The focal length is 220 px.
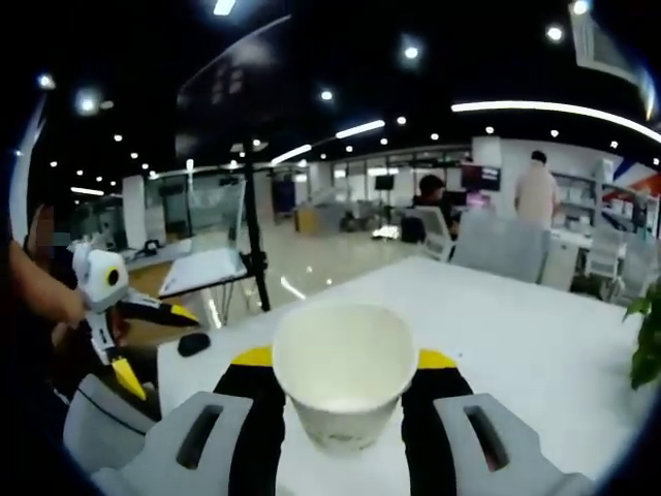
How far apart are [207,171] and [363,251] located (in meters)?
5.226

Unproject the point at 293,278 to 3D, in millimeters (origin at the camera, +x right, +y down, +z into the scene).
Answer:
(-698, 406, 3196)

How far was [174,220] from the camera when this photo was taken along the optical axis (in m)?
5.250

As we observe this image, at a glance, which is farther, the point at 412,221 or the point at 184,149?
the point at 412,221

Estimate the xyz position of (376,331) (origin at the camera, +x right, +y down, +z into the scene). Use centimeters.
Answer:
(1.7, 3.8, 9.8)

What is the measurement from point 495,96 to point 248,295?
4.886m

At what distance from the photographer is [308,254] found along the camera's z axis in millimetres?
4302

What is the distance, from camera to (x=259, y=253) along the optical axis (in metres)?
0.717

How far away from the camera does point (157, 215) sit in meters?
4.912

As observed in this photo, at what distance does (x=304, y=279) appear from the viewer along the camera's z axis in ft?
10.342

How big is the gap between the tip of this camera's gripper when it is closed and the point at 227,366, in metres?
0.424

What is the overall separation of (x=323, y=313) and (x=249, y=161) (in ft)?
2.188

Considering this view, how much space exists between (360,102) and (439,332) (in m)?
4.125

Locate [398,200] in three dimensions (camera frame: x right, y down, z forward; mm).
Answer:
(1617, -1417, 5918)

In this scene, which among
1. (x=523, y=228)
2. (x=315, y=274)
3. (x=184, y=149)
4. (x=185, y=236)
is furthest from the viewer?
(x=185, y=236)

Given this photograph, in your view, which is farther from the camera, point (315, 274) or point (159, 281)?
point (315, 274)

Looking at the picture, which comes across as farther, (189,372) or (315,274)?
(315,274)

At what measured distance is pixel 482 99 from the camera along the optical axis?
8.048ft

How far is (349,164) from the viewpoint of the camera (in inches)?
230.59

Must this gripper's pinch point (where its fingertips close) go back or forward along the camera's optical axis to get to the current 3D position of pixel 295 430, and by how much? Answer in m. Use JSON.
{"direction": "forward", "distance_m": 0.128}

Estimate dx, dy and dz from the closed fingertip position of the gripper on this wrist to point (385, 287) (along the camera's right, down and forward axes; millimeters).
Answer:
(153, 78, 655)

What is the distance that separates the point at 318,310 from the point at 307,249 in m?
4.558

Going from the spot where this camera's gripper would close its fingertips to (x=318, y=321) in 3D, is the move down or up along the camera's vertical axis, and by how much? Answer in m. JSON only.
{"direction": "up", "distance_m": 0.020}

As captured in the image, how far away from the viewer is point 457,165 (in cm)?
478.5

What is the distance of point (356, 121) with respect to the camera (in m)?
4.275

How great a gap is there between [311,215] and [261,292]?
4908mm

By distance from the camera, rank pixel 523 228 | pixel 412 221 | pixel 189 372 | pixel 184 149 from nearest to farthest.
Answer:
pixel 189 372 → pixel 184 149 → pixel 523 228 → pixel 412 221
